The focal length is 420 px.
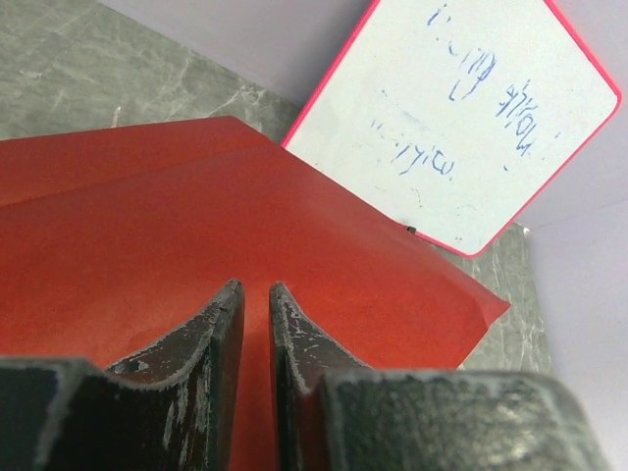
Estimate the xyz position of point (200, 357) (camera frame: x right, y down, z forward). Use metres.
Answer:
(-0.021, 0.023, 0.078)

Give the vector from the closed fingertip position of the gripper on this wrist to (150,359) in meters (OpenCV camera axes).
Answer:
(-0.009, 0.005, -0.072)

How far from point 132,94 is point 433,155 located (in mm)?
358

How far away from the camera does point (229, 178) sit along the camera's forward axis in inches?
12.34

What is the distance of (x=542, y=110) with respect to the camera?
56.8 centimetres

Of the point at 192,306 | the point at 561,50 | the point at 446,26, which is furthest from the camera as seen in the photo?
the point at 561,50

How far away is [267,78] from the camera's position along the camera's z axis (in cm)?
53.9

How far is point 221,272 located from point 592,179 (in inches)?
30.64

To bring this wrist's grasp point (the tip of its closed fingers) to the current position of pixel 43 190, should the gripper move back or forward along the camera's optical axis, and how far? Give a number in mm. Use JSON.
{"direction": "forward", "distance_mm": 90}

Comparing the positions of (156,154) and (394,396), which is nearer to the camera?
(394,396)

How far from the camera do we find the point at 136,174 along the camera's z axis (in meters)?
0.280

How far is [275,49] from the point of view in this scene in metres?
0.503

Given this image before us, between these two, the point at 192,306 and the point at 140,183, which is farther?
the point at 140,183

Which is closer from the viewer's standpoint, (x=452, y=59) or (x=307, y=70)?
(x=452, y=59)

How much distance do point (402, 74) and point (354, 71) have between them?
0.058m

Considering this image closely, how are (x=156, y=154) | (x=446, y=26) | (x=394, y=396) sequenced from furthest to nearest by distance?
(x=446, y=26) > (x=156, y=154) > (x=394, y=396)

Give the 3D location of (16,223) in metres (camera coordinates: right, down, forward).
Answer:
(-0.161, -0.007, 0.213)

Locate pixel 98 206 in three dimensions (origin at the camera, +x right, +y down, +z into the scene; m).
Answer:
(-0.130, -0.018, 0.245)

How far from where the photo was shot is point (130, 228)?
0.785ft

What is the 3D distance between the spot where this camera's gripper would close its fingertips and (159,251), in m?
0.109

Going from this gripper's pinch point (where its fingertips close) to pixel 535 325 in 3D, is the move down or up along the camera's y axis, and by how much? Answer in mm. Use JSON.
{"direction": "down", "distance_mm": 149}

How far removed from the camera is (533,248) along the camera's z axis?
3.126 feet

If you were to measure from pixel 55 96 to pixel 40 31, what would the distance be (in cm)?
6.9

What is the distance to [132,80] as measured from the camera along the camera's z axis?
0.418 meters

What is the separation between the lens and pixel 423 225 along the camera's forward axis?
24.30 inches

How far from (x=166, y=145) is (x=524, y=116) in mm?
457

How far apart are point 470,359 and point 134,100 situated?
574 millimetres
